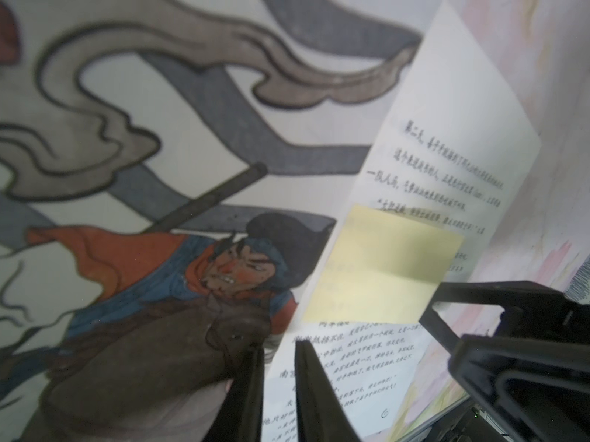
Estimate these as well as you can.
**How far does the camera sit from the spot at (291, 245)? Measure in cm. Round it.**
About 9 cm

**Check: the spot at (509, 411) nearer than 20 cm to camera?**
Yes

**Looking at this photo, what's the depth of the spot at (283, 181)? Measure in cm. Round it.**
About 8 cm

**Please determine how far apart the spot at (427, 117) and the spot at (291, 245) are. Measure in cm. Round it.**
About 7 cm

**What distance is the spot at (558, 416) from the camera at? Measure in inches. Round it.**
About 4 in

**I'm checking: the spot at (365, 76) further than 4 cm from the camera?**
Yes

